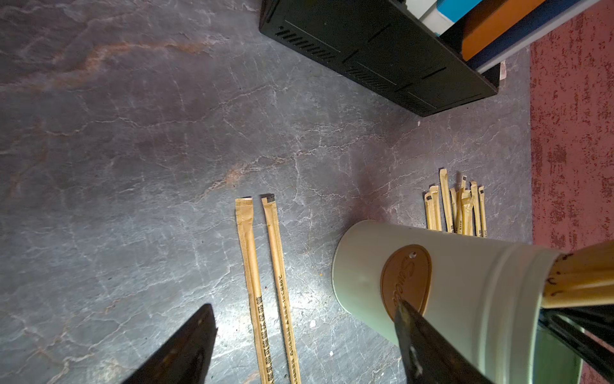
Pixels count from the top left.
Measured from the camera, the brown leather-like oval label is 17.0 centimeters away.
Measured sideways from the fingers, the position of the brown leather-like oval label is 8.0 centimeters right.
